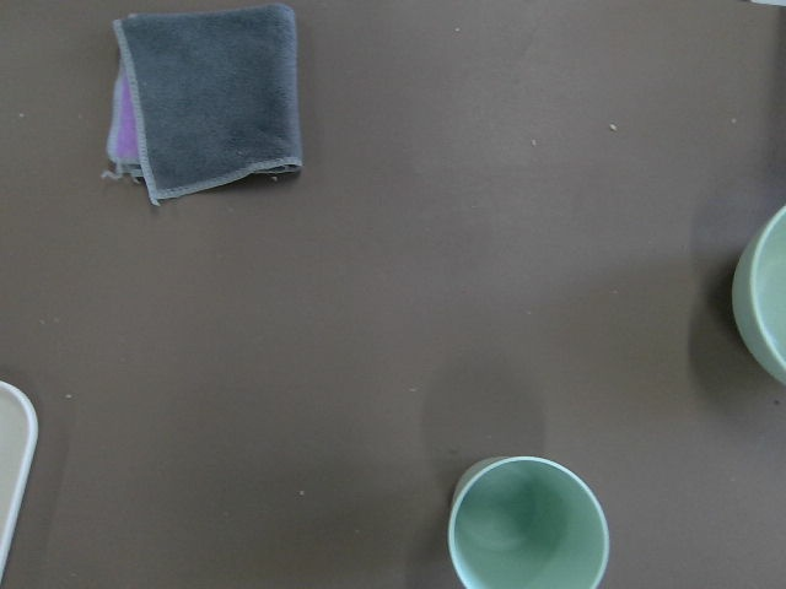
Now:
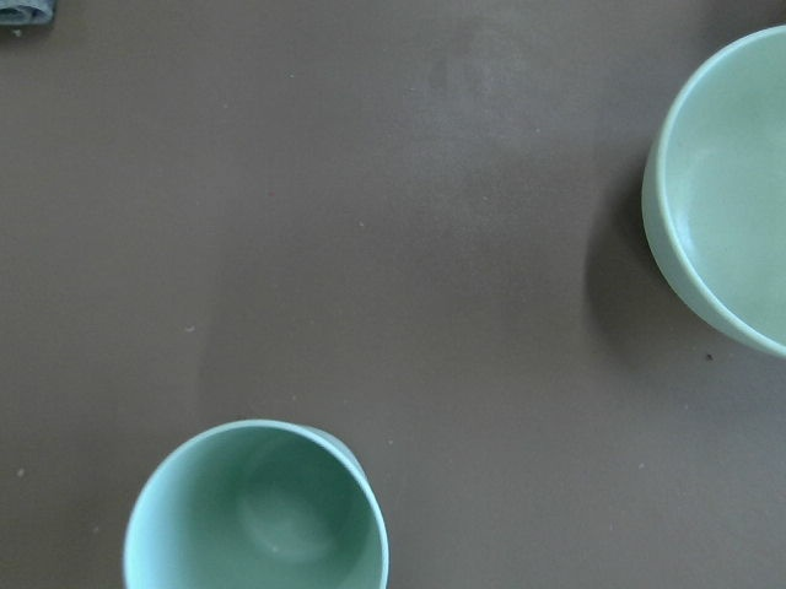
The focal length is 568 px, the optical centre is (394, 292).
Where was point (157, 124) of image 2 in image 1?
[380, 243]
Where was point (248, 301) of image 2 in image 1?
[452, 368]
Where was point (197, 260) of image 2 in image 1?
[414, 340]
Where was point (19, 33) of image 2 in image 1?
[275, 178]
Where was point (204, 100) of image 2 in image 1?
[411, 225]
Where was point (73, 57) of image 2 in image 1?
[316, 195]
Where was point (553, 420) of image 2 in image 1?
[670, 449]
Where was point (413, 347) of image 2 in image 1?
[569, 400]
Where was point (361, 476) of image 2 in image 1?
[588, 490]
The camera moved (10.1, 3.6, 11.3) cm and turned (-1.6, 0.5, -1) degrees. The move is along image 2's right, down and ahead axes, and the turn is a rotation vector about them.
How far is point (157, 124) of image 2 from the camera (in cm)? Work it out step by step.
Same point in image 1: (380, 243)
Lens distortion: small
Without the rotation = (380, 243) rotated by (1.6, -0.5, 1) degrees = (376, 227)
Disparity in x = 376 − 157 = 219 px
Pixels from centre = 376 − 394 = -18 px
Depth = (focal length × move right − pixels from centre × move ahead) ÷ disparity = (568 × 10.1 − (-18) × 11.3) ÷ 219 = (5736.8 − (-203.4)) ÷ 219 = 5940.2 ÷ 219 = 27.1 cm
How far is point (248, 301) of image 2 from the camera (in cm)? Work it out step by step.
Same point in image 1: (452, 368)
Lens distortion: small
Without the rotation = (452, 368) rotated by (1.6, -0.5, 1) degrees = (446, 353)
Disparity in x = 446 − 248 = 198 px
Pixels from centre = 446 − 394 = 52 px
Depth = (focal length × move right − pixels from centre × move ahead) ÷ disparity = (568 × 10.1 − 52 × 11.3) ÷ 198 = (5736.8 − 587.6) ÷ 198 = 5149.2 ÷ 198 = 26.0 cm
